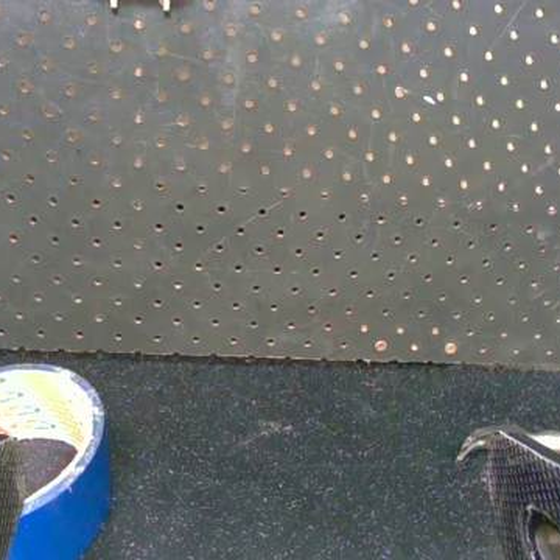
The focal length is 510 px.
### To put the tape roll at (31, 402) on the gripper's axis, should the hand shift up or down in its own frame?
down

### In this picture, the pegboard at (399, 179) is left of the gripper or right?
right

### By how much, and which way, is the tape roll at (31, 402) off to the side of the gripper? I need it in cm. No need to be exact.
left: 12 cm

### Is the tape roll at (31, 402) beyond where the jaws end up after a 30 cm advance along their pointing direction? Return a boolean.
false

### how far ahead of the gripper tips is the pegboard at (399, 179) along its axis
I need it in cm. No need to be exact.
roughly 24 cm

